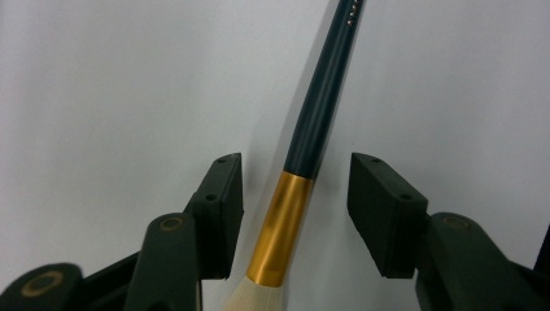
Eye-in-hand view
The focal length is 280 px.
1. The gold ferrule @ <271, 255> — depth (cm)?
10.9 cm
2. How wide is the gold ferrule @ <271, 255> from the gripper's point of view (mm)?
14 mm
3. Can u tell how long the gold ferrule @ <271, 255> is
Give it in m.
0.044 m
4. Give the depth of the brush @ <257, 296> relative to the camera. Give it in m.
0.111 m
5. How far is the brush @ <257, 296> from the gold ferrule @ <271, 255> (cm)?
1.8 cm
